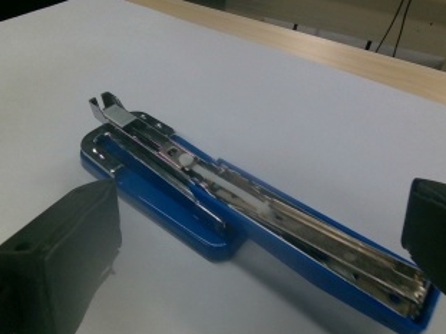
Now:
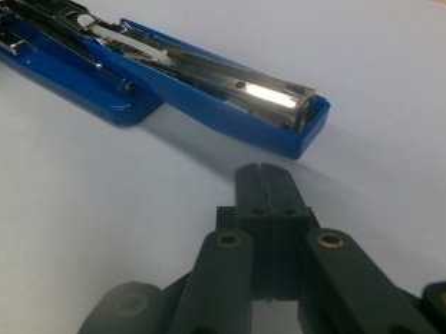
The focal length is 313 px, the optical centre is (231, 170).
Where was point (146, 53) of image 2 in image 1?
[249, 203]
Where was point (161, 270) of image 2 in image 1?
out of view
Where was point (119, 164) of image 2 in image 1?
[217, 305]
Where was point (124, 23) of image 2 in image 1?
[222, 165]
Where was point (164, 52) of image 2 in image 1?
[266, 203]
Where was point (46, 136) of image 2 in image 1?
[143, 267]
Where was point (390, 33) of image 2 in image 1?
out of view
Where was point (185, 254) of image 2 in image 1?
out of view
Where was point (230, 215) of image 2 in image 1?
out of view
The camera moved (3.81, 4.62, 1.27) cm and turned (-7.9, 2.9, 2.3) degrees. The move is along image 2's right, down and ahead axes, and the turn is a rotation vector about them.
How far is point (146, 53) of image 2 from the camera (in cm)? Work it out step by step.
Same point in image 1: (249, 203)
Lens distortion: small
With the camera's turn undone = (249, 203) rotated by (7.9, -2.9, -2.3) degrees = (234, 159)
Shift in y = 159 − 53 = 106 px
Pixels from centre = 159 − 170 = -11 px
Depth = (focal length × move down − pixels from centre × move ahead) / shift = (313 × 4.62 − (-11) × 1.27) / 106 = (1446.06 − (-13.97)) / 106 = 1460.03 / 106 = 13.8 cm
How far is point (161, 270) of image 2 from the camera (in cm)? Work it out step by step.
Same point in image 1: out of view, so can't triangulate
Estimated depth ≈ 11.2 cm
